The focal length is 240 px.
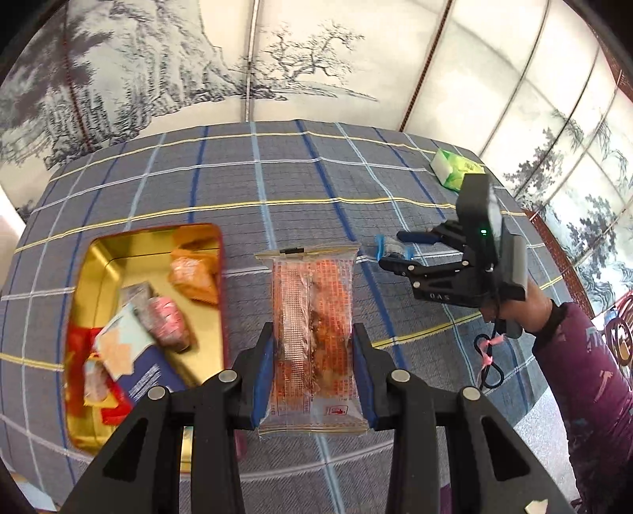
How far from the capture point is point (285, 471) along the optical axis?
16.8 cm

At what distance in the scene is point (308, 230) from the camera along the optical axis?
0.323 meters

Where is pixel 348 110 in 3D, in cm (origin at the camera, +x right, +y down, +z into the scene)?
(10.2, -47.6, 61.3)

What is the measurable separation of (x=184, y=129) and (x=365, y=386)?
59.7 centimetres

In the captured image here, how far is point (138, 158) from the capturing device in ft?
1.185

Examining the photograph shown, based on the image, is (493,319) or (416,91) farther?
(416,91)

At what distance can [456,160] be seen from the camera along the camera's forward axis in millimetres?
431

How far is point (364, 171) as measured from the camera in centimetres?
42.7

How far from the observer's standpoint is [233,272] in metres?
0.270

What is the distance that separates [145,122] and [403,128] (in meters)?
0.809

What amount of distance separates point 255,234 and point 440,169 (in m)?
0.432

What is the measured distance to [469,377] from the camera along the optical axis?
0.244 metres

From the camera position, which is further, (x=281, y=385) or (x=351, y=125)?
(x=351, y=125)

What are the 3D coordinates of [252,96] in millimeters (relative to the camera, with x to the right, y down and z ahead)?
(-169, -469, 524)

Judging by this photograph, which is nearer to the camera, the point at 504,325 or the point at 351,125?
the point at 504,325

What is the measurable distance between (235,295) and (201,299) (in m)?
0.038

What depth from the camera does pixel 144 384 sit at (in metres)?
0.149
